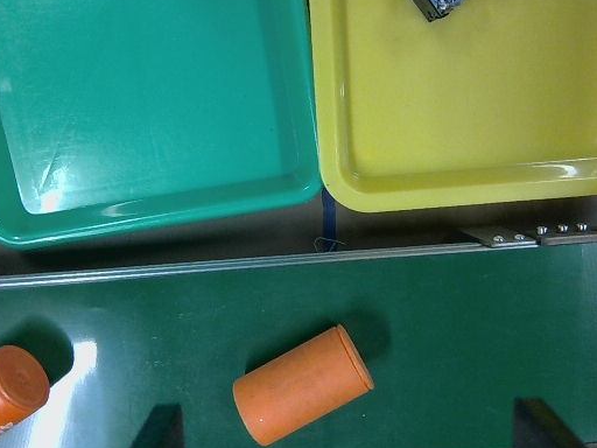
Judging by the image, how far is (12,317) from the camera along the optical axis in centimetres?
35.3

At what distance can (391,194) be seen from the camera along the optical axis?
1.283ft

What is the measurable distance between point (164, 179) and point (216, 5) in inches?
5.20

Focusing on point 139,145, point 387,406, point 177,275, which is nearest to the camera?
point 177,275

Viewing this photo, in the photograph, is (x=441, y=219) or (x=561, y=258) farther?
(x=441, y=219)

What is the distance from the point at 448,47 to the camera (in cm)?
39.9

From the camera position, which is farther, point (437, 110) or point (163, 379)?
point (437, 110)

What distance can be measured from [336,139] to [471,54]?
0.410 feet

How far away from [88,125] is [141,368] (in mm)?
179

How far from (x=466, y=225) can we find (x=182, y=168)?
0.23m

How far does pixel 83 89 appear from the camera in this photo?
39.3 cm

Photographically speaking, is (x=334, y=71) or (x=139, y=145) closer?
(x=334, y=71)

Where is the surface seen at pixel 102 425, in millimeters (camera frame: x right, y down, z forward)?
(-133, 136, 369)

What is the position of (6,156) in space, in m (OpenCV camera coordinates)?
(-0.213, -0.049, 0.397)

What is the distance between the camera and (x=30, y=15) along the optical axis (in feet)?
1.25

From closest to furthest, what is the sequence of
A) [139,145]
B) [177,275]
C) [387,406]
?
[177,275] → [387,406] → [139,145]

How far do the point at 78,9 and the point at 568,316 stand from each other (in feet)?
1.33

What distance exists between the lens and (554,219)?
1.414ft

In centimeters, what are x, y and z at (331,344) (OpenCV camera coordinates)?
(2.1, 7.7, 34.6)

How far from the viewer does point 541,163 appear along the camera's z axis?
418 mm

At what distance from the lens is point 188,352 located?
364mm

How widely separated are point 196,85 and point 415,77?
0.536ft

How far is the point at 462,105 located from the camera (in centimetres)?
40.7
